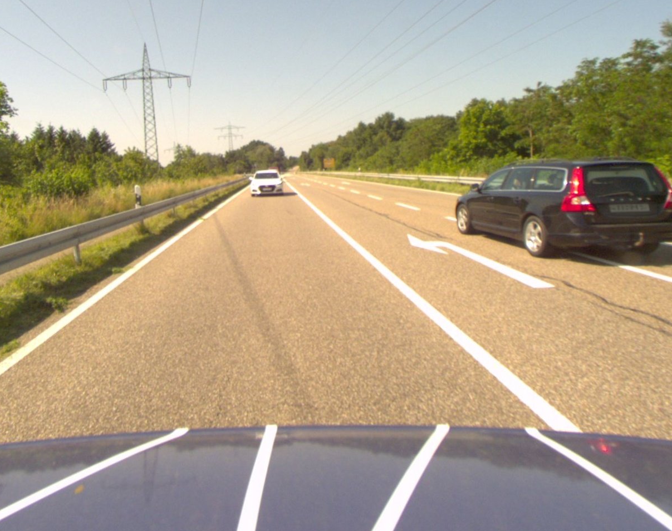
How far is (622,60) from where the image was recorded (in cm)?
3046

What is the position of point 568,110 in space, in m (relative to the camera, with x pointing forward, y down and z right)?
(35.25, -10.65, 15.48)

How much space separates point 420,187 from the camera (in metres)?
31.9

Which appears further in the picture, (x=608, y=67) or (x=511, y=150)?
(x=511, y=150)

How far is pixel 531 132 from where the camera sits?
1442 inches

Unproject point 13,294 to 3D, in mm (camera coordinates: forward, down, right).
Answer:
(6911, 434, -4633)

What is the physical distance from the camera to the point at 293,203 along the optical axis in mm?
22981

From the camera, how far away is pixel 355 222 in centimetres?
1480

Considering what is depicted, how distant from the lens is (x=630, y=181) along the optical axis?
21.2 feet

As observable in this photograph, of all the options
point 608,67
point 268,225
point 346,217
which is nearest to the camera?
point 268,225

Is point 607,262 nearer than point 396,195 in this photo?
Yes

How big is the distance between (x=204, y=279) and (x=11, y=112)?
46.3ft

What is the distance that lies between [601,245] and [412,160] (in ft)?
176

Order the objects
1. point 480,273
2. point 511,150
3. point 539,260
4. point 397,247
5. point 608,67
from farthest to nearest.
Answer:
point 511,150, point 608,67, point 397,247, point 539,260, point 480,273

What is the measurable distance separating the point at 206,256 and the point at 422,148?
50922mm

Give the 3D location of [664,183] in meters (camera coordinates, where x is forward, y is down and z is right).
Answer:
(6.35, -1.00, 3.75)

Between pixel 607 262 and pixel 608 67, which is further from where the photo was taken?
pixel 608 67

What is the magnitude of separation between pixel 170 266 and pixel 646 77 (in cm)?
2904

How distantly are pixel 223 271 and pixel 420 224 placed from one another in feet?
23.0

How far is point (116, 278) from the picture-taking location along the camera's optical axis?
7640 mm

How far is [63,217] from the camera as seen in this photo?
1459cm

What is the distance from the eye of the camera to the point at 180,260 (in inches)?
369

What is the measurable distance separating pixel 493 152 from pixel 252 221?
2878 centimetres
